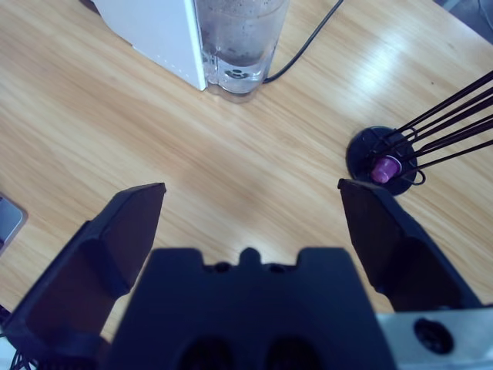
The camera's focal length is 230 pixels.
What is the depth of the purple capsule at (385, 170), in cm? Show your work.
Real span ≈ 3.2 cm
Opposite edges: (378, 159), (391, 178)
Span in the image = √((391 - 378)² + (178 - 159)²) = 23 px
Depth = focal length · real span / span in the image = 230 · 3.2 / 23 = 32.0 cm
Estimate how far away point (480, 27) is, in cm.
138.8
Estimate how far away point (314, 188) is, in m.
0.33
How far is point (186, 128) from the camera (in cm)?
32.8
